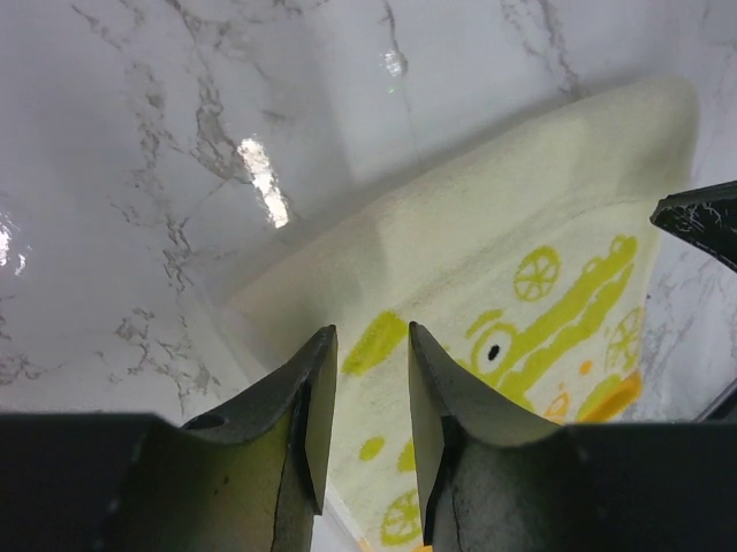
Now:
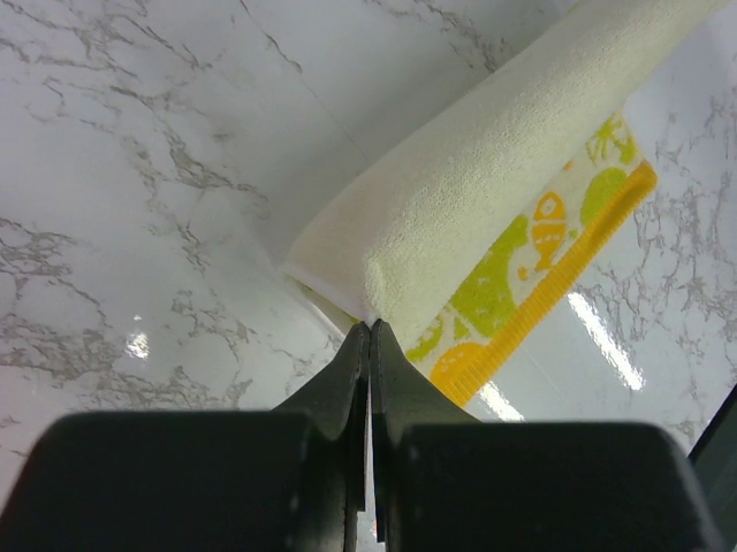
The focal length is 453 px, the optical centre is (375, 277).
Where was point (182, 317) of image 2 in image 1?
[127, 346]
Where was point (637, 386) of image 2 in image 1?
hidden
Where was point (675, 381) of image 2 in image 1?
hidden
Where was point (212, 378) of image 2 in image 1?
hidden
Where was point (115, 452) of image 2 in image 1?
on the gripper
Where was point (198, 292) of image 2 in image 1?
[163, 317]
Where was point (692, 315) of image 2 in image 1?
hidden
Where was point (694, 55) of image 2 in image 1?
hidden
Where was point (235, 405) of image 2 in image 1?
hidden
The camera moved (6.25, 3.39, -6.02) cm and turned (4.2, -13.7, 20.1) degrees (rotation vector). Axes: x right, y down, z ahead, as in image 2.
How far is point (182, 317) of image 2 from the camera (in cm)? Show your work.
Same point in image 1: (127, 346)
Lens distortion: small
Without the rotation = (127, 346) rotated by (-4.2, 13.7, -20.1) degrees = (289, 431)
Parallax in y = 431 - 317 = 114 px
Pixels from centre = 431 - 277 = 154 px
Depth = (focal length * move down - pixels from centre * move ahead) / parallax = (453 * 3.39 - 154 * (-6.02)) / 114 = (1535.67 - (-927.08)) / 114 = 2462.75 / 114 = 21.6 cm
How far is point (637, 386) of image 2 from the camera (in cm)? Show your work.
Same point in image 1: hidden, so can't triangulate
Depth by eye ~ 35.2 cm
